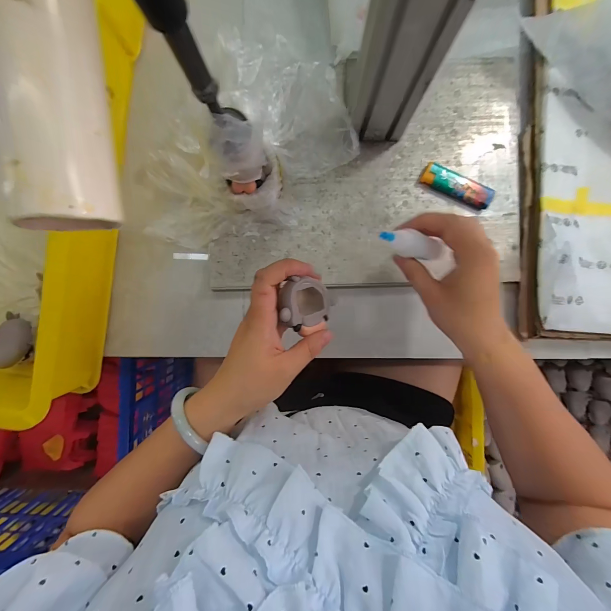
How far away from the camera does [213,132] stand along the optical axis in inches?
9.26

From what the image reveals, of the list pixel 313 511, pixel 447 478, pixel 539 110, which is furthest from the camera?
pixel 539 110

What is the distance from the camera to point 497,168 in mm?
343

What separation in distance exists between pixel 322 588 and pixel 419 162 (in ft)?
1.238

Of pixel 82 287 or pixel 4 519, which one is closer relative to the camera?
pixel 82 287

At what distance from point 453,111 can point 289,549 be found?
430 mm

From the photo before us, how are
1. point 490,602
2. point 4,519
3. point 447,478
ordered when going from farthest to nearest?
point 4,519
point 447,478
point 490,602

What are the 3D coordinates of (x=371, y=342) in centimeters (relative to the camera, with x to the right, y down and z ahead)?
(7.7, 4.3, 35.6)

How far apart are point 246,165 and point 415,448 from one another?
0.264m

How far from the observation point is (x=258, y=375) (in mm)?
223

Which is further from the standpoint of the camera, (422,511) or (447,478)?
(447,478)

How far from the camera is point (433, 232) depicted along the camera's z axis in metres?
0.249

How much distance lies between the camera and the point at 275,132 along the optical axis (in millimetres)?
332

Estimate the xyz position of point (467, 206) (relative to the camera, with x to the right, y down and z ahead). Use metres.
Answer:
(0.180, -0.110, 0.340)

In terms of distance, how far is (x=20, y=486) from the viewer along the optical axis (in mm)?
1028

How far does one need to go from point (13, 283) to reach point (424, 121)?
50.5 cm

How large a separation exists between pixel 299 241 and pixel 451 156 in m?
0.195

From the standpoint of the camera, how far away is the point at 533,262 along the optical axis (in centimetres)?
33.6

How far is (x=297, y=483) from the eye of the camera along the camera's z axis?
0.195 metres

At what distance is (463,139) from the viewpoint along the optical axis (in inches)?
13.50

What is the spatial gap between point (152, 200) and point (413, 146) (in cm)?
30.2

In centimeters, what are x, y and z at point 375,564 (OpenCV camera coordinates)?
(3.9, 14.2, 16.8)

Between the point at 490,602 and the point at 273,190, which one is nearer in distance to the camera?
the point at 490,602
